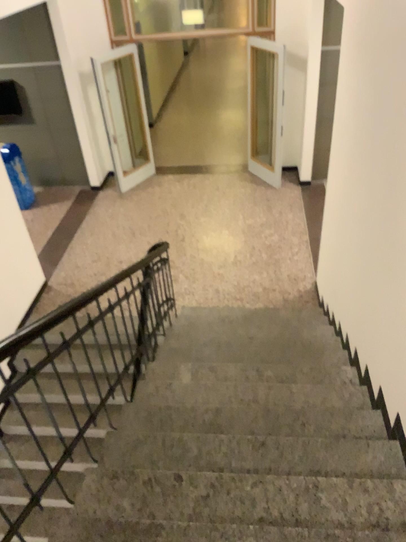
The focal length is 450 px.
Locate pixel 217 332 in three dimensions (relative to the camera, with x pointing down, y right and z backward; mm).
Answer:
(658, 154, -4422)

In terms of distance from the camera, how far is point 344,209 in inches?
140

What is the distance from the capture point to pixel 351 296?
332cm

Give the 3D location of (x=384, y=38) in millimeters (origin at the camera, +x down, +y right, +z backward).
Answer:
(-1248, 1006, -2482)

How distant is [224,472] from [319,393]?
1.06 m

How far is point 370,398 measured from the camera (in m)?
2.76

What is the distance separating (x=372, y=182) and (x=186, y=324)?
2.57 metres

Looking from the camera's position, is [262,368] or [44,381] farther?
[262,368]

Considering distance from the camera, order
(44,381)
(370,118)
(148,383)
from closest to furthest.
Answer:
1. (44,381)
2. (370,118)
3. (148,383)

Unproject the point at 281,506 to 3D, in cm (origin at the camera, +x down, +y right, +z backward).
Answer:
(107, 35, -200)

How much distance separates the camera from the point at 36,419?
6.37 ft

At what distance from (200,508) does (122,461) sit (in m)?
0.50

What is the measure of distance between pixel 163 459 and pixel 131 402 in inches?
27.2

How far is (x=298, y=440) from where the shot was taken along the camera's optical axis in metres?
2.46

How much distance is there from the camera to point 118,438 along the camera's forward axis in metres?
2.52

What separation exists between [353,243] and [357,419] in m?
1.23

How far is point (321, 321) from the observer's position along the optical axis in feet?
15.2

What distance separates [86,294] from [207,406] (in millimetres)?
1139

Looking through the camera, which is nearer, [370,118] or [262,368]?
[370,118]

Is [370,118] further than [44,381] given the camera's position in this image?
Yes

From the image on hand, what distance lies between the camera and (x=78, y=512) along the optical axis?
189 centimetres

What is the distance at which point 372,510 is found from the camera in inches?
75.2

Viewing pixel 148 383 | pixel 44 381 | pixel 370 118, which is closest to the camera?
pixel 44 381
